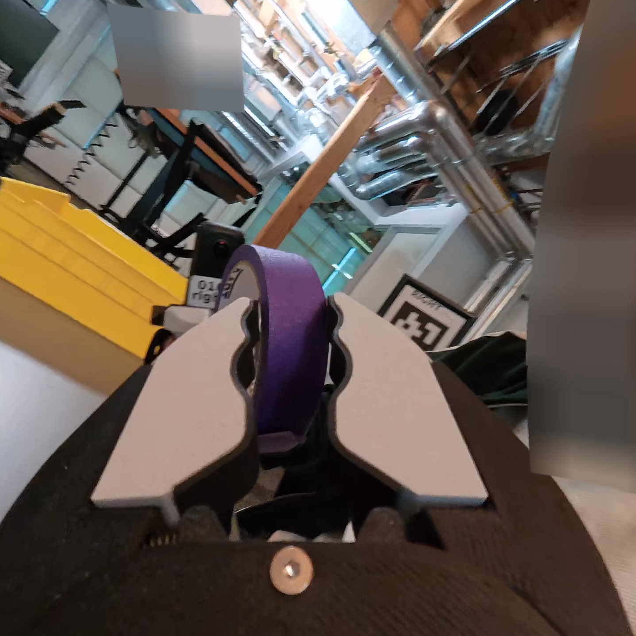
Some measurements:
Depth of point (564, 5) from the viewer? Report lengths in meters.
2.418 m.
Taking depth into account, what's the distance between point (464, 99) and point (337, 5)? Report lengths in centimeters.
149.0 cm.
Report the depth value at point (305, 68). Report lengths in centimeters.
444.3 cm.
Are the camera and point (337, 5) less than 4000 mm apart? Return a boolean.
True
